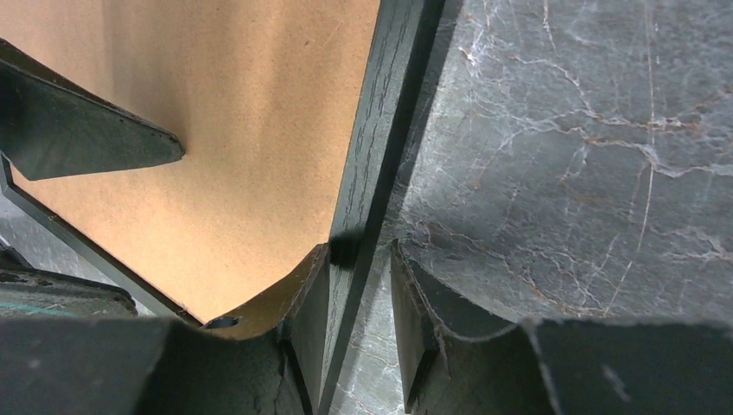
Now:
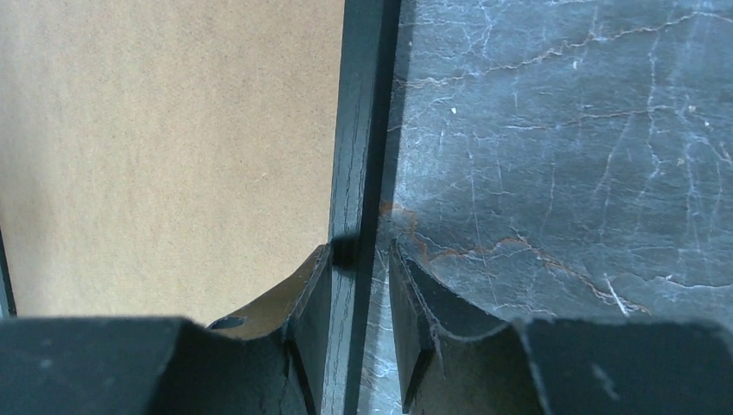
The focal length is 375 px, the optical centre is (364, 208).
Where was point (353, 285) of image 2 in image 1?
moved
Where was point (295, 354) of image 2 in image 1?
on the gripper
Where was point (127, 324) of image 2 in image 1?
on the gripper
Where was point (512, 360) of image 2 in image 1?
on the gripper
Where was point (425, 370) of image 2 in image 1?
on the gripper
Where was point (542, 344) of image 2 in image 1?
on the gripper
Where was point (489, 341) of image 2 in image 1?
on the gripper
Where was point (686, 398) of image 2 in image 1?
on the gripper
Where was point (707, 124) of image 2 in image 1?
out of view
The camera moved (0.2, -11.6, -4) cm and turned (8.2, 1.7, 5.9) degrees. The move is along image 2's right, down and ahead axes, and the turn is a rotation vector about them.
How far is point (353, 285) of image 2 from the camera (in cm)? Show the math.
Match in image 1: it moved, so can't triangulate
Depth ≈ 15.7 cm
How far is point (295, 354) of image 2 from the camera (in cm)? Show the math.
Match in image 1: it moves with the camera, so can't triangulate
Depth ≈ 6.5 cm
